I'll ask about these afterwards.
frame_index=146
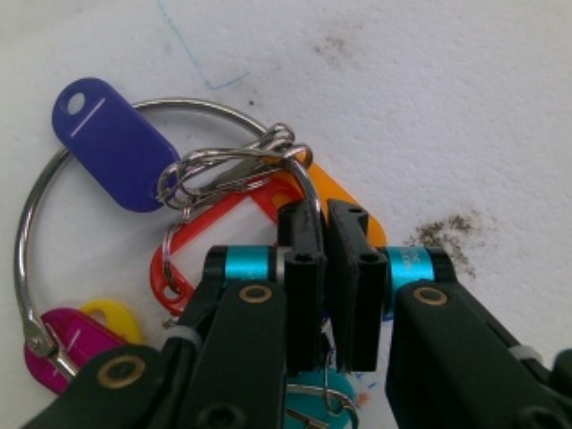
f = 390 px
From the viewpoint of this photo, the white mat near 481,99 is 130 millimetres away.
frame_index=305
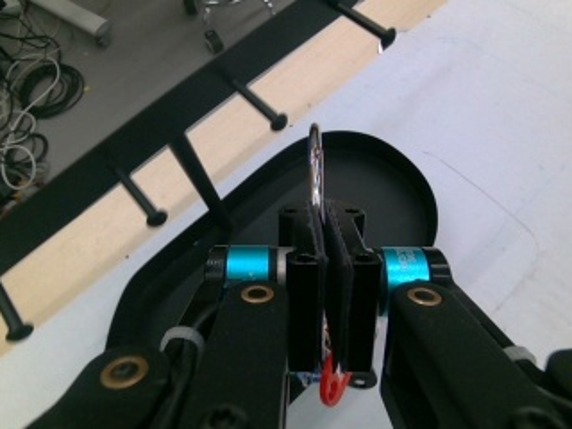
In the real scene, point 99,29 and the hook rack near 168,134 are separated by 1464 millimetres, point to point.
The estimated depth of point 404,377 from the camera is 71 millimetres.
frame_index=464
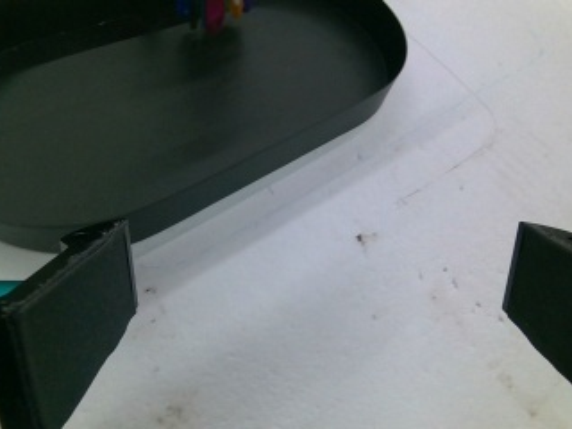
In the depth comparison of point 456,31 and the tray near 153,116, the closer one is the tray near 153,116.
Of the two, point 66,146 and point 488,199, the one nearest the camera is point 66,146.
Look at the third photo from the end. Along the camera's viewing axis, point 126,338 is 108 millimetres out.
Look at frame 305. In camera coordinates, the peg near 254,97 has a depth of 173 millimetres.
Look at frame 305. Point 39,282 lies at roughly 369 millimetres from the camera.
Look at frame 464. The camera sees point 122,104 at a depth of 229 millimetres.
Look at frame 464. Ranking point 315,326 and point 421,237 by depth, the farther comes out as point 421,237.
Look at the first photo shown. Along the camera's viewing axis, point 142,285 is 115 millimetres out.
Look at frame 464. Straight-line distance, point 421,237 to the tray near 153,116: 174 millimetres.
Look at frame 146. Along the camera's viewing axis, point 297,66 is 126 millimetres out.
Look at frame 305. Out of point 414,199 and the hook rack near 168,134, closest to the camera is the hook rack near 168,134.
